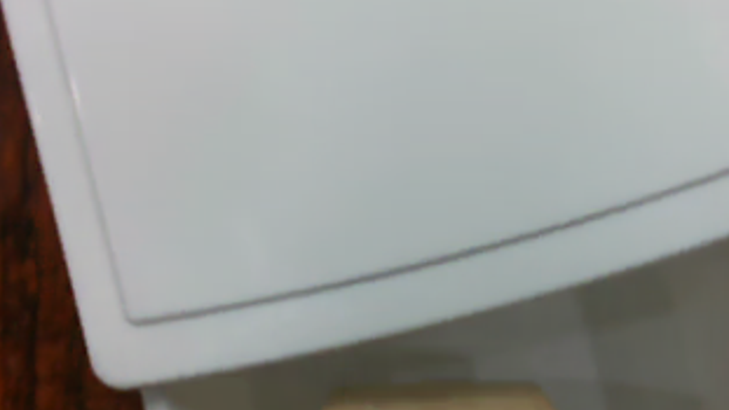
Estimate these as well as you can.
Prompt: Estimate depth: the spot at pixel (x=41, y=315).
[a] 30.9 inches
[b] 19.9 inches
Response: [b]

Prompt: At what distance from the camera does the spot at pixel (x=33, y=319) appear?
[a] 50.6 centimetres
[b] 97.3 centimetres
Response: [a]

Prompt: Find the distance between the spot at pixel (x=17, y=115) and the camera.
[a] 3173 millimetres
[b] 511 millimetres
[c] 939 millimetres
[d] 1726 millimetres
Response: [b]

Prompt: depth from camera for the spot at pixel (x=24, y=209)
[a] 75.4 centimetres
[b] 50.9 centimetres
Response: [b]

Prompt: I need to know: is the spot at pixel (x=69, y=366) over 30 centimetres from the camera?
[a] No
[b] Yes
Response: [b]

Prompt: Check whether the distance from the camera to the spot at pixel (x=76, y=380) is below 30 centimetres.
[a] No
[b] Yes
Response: [a]

